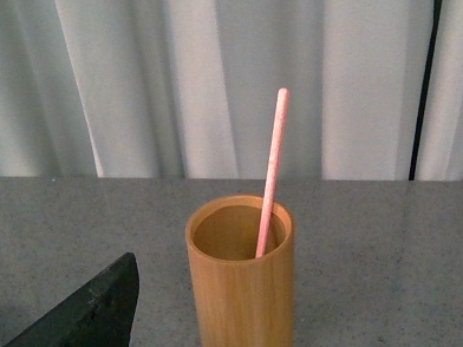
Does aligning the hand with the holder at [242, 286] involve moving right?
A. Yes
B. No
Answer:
B
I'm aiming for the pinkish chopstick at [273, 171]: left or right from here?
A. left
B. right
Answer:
A
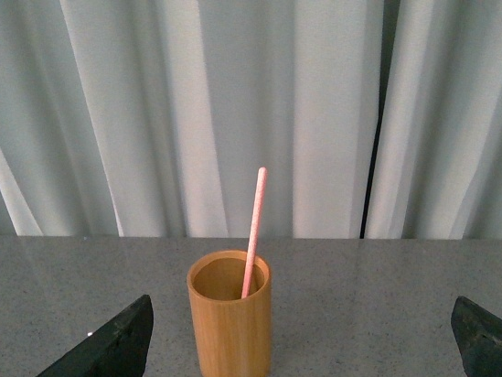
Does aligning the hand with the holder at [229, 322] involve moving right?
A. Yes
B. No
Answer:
B
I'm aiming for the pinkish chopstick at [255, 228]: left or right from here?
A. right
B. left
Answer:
B
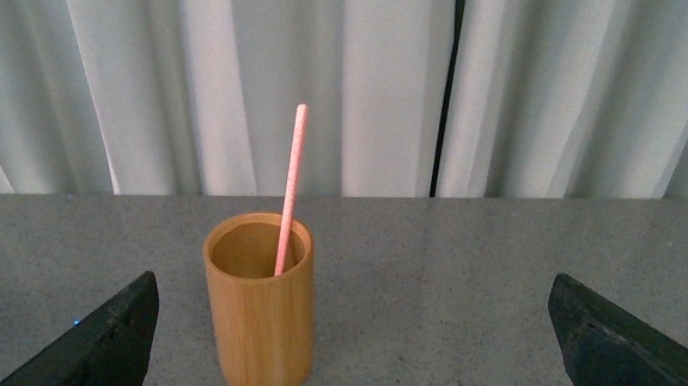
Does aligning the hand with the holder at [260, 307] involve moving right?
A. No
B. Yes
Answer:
A
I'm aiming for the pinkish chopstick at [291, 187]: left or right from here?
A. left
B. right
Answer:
A
